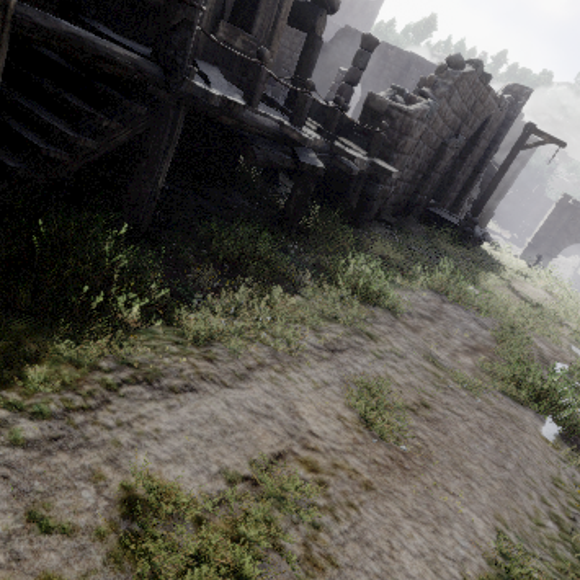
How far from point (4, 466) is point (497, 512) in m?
4.41

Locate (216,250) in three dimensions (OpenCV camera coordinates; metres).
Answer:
(-1.13, -0.54, 8.01)

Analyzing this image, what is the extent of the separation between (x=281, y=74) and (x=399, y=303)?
90.8 feet

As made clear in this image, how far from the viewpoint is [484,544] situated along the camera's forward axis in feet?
14.2

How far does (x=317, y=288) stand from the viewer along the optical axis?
8814mm

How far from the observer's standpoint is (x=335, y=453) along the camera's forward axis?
181 inches

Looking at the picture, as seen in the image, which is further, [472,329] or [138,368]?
[472,329]

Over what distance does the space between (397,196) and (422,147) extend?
1659mm

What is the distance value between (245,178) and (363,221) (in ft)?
13.5

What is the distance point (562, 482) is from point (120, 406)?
5403 mm

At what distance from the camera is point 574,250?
65757 millimetres

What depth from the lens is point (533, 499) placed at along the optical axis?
5.55 m

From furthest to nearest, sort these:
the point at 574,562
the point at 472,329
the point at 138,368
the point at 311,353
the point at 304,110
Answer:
the point at 472,329, the point at 304,110, the point at 311,353, the point at 574,562, the point at 138,368

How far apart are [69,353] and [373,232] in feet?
38.1

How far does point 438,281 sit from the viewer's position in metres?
11.8

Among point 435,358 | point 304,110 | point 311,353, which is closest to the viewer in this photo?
point 311,353

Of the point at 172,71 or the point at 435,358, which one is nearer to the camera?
the point at 172,71

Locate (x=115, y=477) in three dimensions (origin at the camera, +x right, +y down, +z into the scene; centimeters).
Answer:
(-114, 123, 321)

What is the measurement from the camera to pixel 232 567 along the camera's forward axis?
117 inches

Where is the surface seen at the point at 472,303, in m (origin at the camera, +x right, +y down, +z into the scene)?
(4.18, 0.39, 12.39)

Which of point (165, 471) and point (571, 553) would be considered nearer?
point (165, 471)

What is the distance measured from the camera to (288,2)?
37.1 ft

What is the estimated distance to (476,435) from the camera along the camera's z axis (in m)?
6.23
